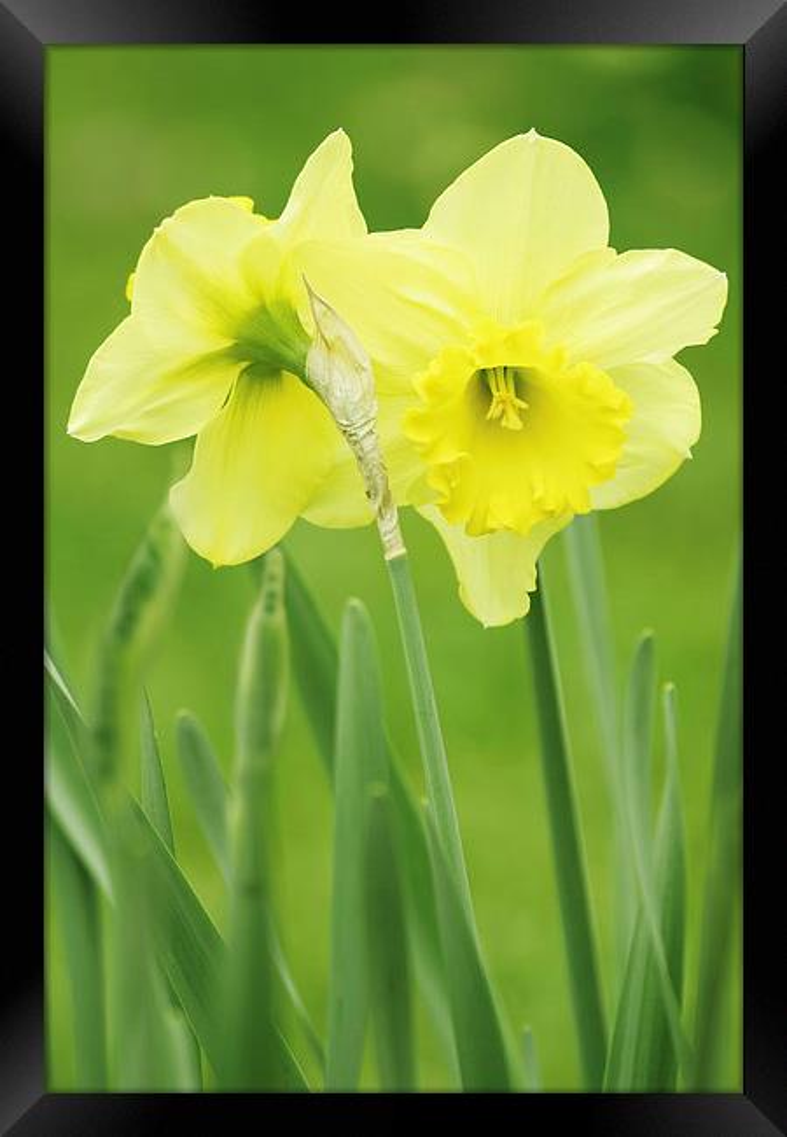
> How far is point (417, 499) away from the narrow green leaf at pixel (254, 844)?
84 millimetres
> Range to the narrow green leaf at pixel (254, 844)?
426 millimetres
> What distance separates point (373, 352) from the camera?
446 millimetres
